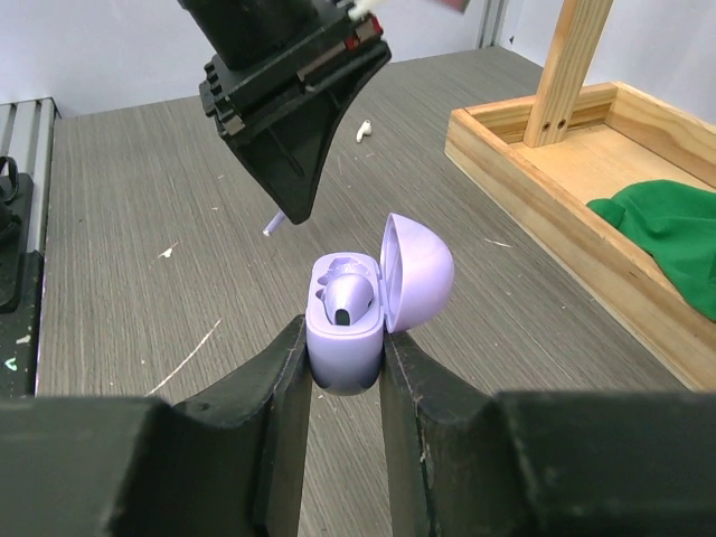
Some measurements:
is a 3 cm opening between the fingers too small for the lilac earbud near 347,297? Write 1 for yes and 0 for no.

0

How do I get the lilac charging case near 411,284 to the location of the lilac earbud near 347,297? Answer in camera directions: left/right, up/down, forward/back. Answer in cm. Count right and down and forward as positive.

-1.5, 0.3, 0.7

